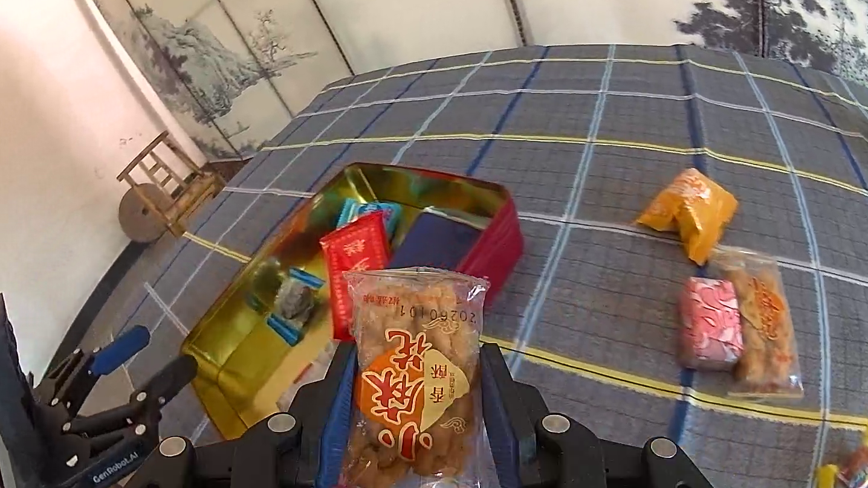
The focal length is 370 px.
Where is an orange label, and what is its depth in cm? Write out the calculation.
Position in the image: (413, 382)
Edges: (368, 365), (441, 413)
Size in the image = sqrt((441 - 368)^2 + (413 - 365)^2) = 87 px
True size ≈ 2.6 cm
Depth = focal length * true size / size in the image = 370 * 2.6 / 87 = 11.1 cm
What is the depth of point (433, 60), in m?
0.630
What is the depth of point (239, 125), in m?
1.501
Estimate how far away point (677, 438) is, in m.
0.139
